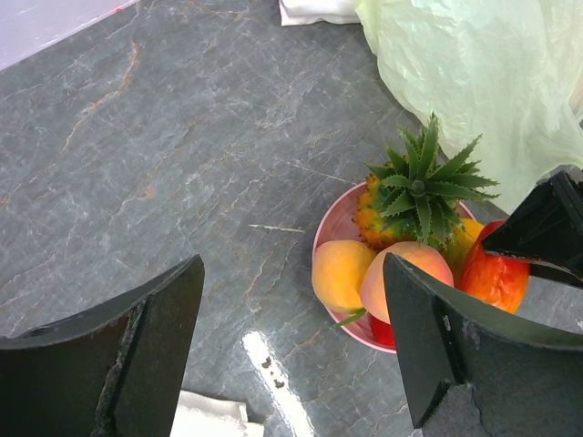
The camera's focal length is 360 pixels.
The along-axis distance from the fingertips to the plastic bag at (490, 64) works out to 27.4 centimeters.
In the gripper's forward direction, the gap from the tips to the red pepper at (496, 279) measures 6.7 centimeters.
The lateral correction needed for the plastic bag at (490, 64) is to the right.
The separation between the fingertips and the towel at (201, 416) measures 28.6 centimeters.
